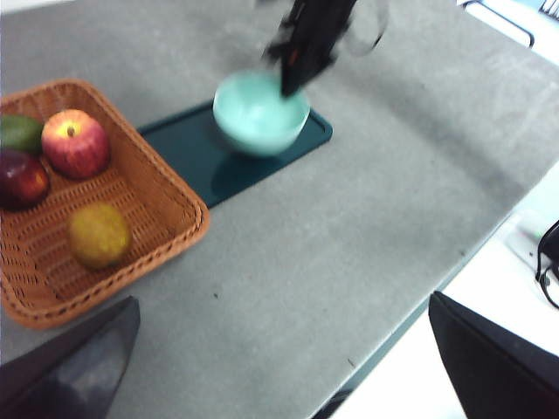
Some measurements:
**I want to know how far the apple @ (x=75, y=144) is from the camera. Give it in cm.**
42.9

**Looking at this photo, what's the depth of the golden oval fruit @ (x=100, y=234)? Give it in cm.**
39.1

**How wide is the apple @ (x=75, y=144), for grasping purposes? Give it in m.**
0.067

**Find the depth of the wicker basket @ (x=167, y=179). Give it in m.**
0.433

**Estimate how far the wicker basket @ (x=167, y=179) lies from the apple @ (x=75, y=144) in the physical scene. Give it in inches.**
4.1

